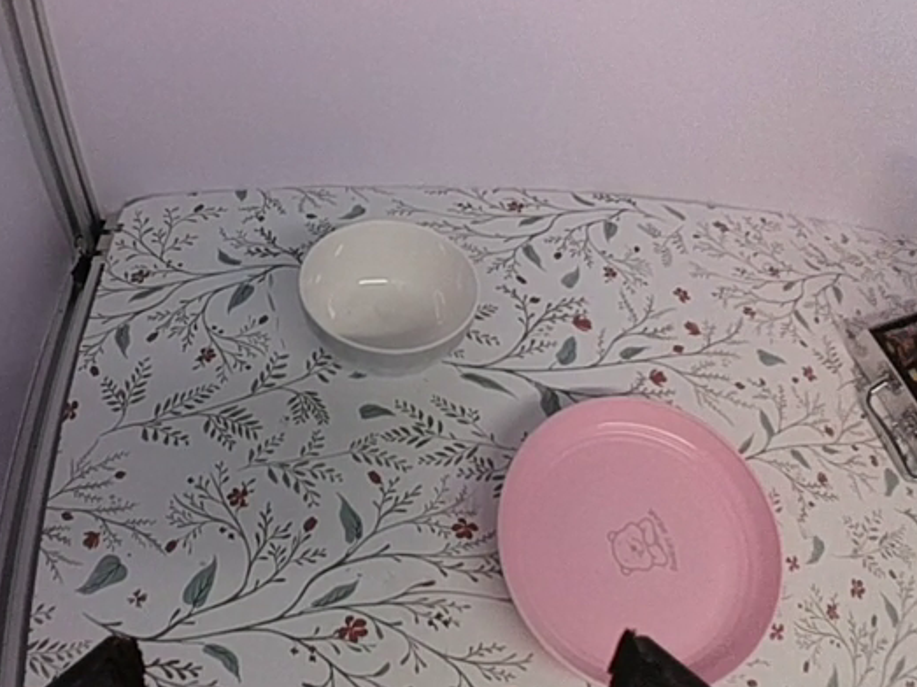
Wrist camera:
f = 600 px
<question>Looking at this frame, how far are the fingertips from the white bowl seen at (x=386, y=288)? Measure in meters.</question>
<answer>0.347 meters</answer>
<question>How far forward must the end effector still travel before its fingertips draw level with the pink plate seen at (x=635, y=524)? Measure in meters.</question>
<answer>0.210 meters</answer>
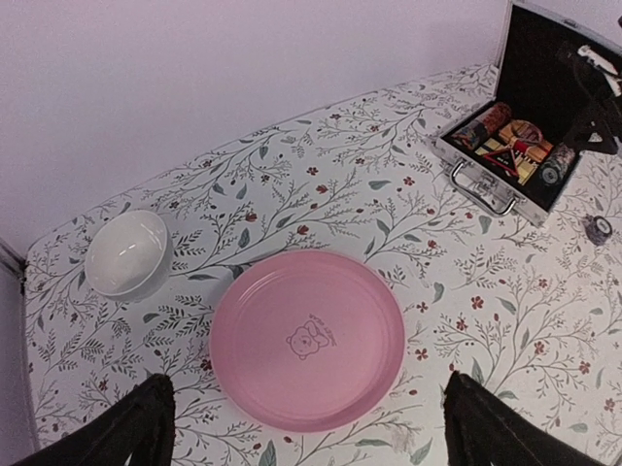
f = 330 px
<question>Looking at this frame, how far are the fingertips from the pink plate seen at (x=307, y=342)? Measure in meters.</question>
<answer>0.245 meters</answer>
